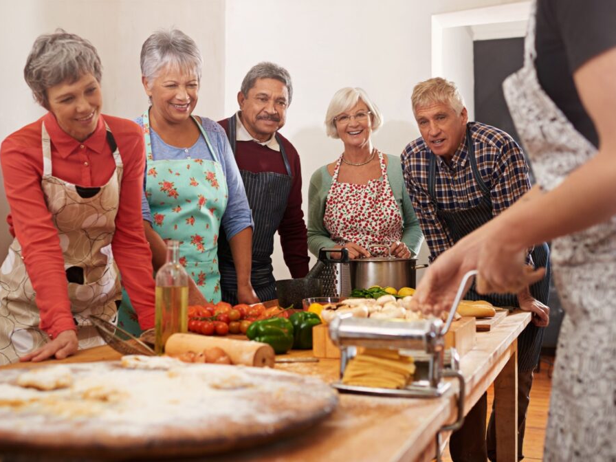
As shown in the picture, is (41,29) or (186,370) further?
(41,29)

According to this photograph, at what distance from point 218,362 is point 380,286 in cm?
128

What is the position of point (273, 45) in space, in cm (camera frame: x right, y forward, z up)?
(-23, 451, 124)

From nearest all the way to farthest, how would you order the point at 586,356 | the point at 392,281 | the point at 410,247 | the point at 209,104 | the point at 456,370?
the point at 586,356 < the point at 456,370 < the point at 392,281 < the point at 410,247 < the point at 209,104

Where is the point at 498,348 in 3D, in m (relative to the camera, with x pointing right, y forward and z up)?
(0.48, 1.69, -0.29)

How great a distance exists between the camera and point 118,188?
1.97 metres

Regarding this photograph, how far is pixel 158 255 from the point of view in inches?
90.1

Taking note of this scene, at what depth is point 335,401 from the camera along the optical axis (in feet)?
3.17

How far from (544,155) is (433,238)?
192 cm

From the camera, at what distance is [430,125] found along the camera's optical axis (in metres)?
2.77

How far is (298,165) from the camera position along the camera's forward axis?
3416 mm

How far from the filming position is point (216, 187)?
2625 millimetres

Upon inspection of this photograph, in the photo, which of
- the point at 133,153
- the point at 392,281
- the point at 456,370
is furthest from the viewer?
the point at 392,281

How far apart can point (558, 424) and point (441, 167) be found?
71.8 inches

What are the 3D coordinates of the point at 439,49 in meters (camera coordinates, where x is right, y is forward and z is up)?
(0.85, 4.36, 1.17)

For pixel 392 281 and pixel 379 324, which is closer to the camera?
pixel 379 324

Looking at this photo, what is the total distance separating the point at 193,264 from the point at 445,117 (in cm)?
117

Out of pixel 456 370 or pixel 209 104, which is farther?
pixel 209 104

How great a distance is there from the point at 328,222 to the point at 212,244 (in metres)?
0.98

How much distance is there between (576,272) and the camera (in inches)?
42.3

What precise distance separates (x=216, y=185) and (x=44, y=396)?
173cm

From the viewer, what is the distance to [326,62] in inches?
173

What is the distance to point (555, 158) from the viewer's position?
1057 mm
